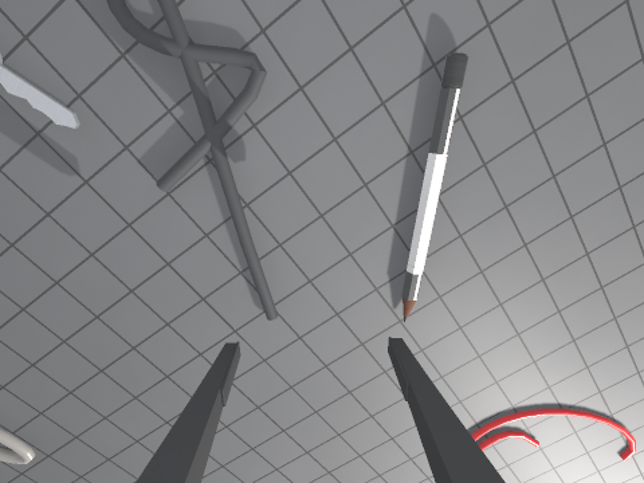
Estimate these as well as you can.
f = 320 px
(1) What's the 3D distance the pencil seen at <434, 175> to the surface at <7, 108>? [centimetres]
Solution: Around 18.1 centimeters
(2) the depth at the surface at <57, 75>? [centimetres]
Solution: Around 12.8 centimeters
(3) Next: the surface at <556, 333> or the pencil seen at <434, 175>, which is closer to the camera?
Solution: The pencil seen at <434, 175>
